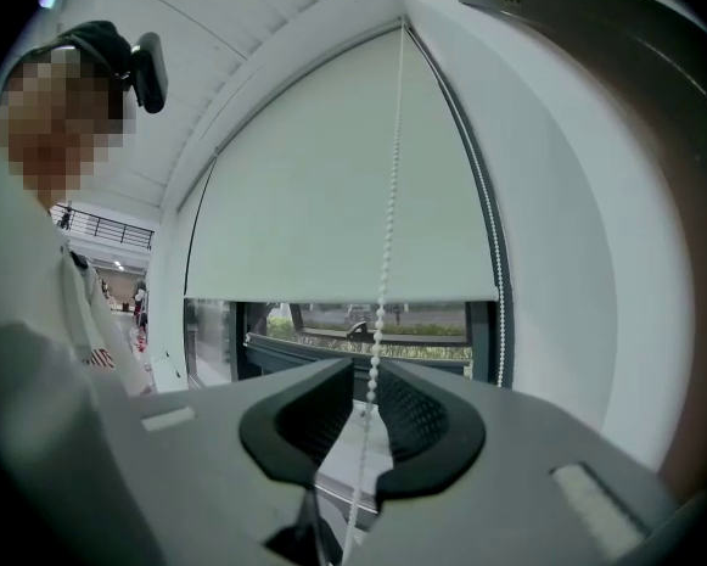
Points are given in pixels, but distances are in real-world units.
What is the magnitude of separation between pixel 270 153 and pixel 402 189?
648 millimetres

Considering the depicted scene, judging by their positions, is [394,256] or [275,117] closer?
[394,256]

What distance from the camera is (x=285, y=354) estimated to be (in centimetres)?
57.2

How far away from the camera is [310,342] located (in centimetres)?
56.4

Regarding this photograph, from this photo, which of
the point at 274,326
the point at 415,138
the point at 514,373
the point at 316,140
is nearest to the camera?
the point at 514,373

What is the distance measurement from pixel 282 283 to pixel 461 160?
509 millimetres

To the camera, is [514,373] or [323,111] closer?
[514,373]

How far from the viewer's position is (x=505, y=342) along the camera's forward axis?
25.9cm

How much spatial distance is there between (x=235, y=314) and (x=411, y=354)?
673 millimetres

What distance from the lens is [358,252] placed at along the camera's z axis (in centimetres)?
37.1

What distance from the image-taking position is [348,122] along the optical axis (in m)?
0.438

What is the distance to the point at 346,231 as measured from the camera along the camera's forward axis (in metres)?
0.393

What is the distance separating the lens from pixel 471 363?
0.309m

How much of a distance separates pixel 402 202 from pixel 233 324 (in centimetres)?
76.9

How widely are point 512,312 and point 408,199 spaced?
0.942 feet

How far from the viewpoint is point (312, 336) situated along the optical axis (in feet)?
1.862

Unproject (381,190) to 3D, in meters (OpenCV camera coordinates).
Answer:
(0.058, -0.197, 0.360)

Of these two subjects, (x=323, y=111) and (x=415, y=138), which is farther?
(x=323, y=111)

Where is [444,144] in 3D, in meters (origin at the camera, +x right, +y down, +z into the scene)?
(0.186, -0.288, 0.294)

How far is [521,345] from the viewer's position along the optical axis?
23.4cm

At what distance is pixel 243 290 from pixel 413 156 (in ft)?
2.089

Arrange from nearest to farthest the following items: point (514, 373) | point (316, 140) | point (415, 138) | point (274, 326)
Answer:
point (514, 373)
point (415, 138)
point (316, 140)
point (274, 326)

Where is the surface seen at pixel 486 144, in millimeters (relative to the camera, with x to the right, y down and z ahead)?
(273, -288, 265)
